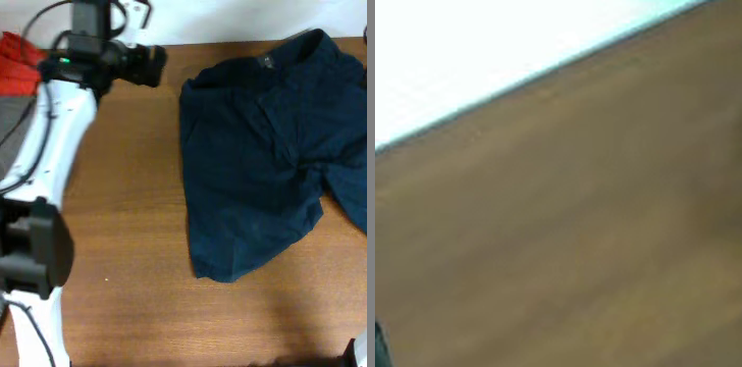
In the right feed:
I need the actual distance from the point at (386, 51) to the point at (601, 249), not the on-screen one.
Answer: The real-world distance between the point at (386, 51) and the point at (601, 249) is approximately 0.12m.
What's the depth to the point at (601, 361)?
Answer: From the look of it, the point at (601, 361) is 0.30m from the camera.
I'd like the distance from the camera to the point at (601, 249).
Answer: The range from the camera to the point at (601, 249) is 0.31m.
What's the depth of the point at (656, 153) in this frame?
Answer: The point at (656, 153) is at a depth of 0.32m.
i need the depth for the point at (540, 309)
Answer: From where the picture was taken, the point at (540, 309) is about 0.31m away.
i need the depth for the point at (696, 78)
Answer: Looking through the camera, the point at (696, 78) is about 0.33m away.
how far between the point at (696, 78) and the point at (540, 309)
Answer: The distance separating the point at (696, 78) and the point at (540, 309) is roughly 0.13m.
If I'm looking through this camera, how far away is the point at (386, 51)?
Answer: In camera coordinates, the point at (386, 51) has a depth of 0.30m.
